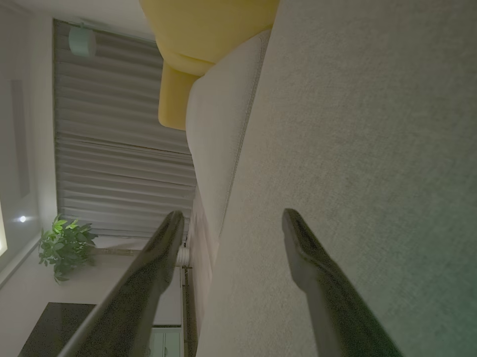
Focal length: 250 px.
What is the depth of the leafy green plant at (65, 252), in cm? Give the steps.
Real size ~ 74.3 cm
Opposite edges: (62, 281), (70, 223)
Apparent size = sqrt((70 - 62)**2 + (281 - 223)**2) = 59 px
Distance = focal length * real size / apparent size = 250 * 74.3 / 59 = 314.8 cm
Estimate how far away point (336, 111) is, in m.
0.167
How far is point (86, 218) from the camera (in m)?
3.877
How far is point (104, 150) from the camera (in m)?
3.544
